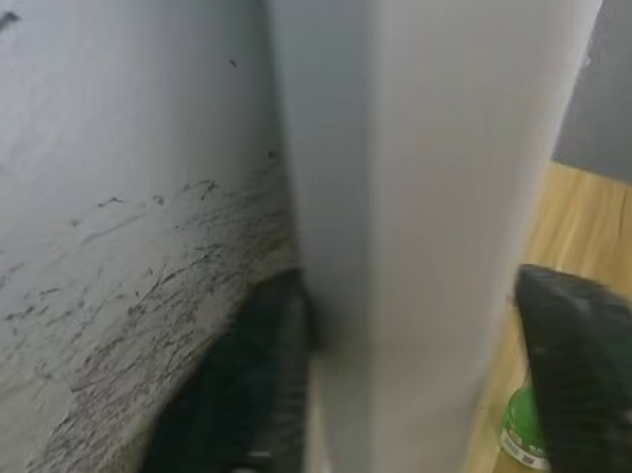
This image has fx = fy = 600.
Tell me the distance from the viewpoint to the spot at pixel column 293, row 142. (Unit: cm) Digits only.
6.9
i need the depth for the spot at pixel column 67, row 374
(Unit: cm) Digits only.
7.8
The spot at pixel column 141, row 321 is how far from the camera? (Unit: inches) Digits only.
3.4
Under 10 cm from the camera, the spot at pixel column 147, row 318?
Yes.
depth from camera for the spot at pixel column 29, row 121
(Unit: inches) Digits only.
2.3
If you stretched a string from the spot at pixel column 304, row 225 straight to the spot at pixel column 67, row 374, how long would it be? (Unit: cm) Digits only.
3.5
